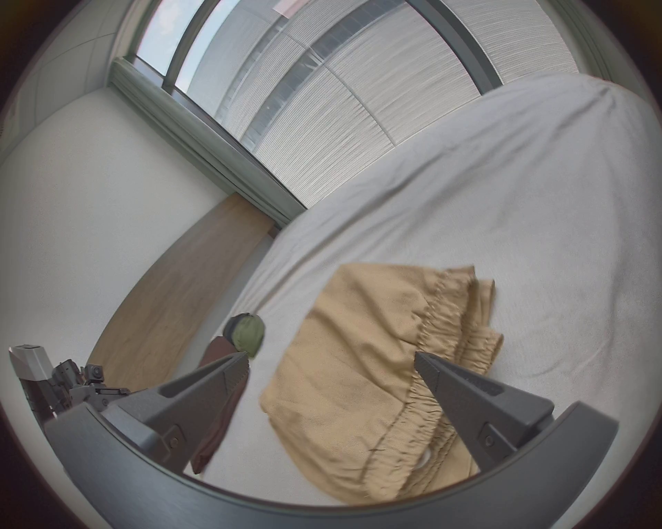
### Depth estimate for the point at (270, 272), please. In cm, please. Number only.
74.5

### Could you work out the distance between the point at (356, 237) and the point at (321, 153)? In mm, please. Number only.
868

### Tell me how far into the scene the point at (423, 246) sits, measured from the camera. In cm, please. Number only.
23.2

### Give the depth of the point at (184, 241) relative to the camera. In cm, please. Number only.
84.4

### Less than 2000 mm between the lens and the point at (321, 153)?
Yes.

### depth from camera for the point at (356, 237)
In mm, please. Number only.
391

